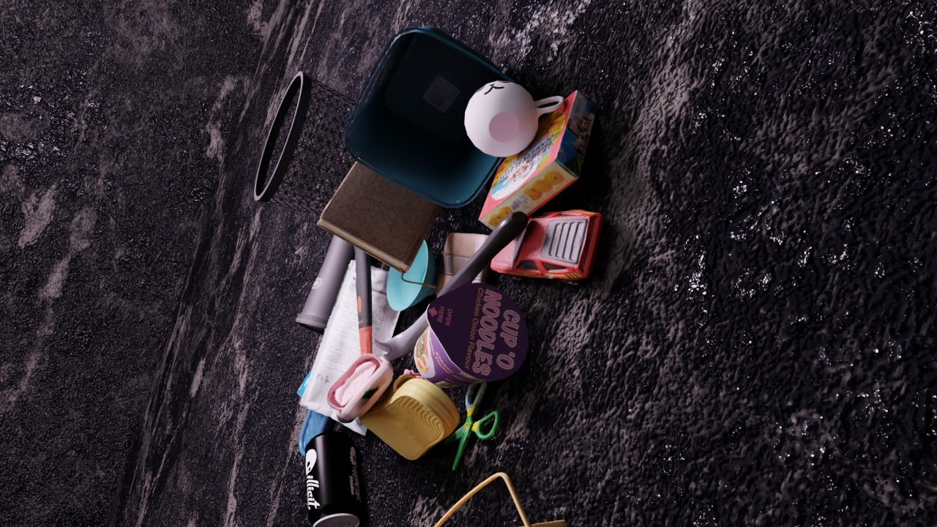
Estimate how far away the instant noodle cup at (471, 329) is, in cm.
84.3
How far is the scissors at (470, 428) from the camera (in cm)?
86.7
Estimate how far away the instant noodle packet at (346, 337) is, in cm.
113.9
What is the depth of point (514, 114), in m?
0.78
